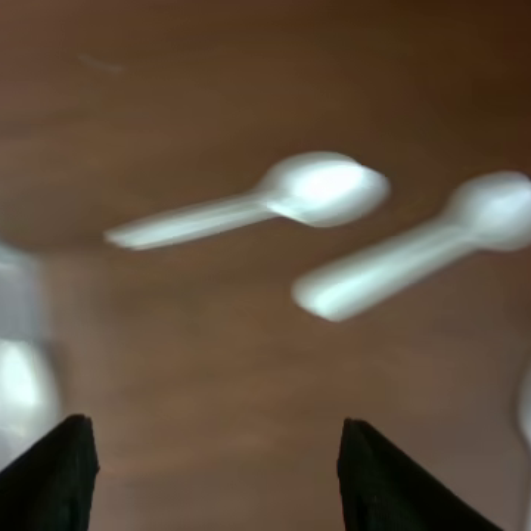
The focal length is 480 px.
From the wrist camera, does the white spoon at (503, 211) show up left or right of the gripper?
[A] left
[B] right
B
Distance the end effector must still advance to come level with the white spoon at (503, 211)?
[A] 5.0 in
[B] 8.8 in
[C] 15.2 in
B
